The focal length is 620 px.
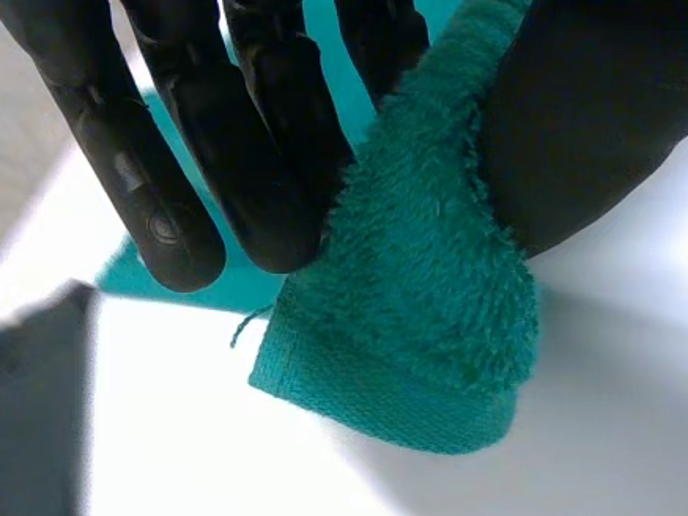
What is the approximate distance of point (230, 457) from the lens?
0.238 m

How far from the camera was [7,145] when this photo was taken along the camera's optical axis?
628 millimetres

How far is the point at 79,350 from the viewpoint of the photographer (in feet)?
1.156

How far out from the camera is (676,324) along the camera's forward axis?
0.521 feet

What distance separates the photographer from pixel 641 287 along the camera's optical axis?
0.171 metres

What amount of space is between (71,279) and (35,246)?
14.3 cm

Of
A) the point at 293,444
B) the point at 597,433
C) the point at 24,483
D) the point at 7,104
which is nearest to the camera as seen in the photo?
the point at 597,433

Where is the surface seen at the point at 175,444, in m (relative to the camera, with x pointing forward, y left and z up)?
(0.261, 0.072, -0.080)

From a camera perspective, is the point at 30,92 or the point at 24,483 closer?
the point at 24,483

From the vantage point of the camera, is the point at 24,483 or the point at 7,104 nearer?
the point at 24,483

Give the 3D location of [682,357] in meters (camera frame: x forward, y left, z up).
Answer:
(0.154, -0.086, -0.025)

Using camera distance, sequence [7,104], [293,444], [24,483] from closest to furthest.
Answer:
[293,444] < [24,483] < [7,104]

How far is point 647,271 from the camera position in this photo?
6.73 inches

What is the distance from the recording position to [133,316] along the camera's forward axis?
34.0cm

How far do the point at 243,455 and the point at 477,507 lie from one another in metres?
0.099

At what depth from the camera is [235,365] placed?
0.261 meters

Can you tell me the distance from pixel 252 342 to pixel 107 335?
129 mm

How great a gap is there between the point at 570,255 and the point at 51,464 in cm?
26.3

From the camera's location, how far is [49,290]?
462mm

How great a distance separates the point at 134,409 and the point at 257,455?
0.094 metres

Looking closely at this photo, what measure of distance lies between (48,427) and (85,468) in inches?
1.64

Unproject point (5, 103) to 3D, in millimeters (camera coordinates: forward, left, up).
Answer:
(620, 338, 155)
